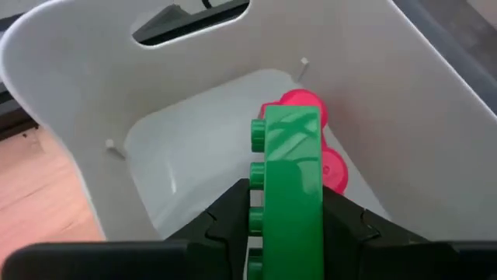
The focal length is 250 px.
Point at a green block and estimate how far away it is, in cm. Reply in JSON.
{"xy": [292, 217], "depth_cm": 8.2}
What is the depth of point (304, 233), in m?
0.081
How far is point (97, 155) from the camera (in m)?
0.111
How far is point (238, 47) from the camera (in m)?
0.140
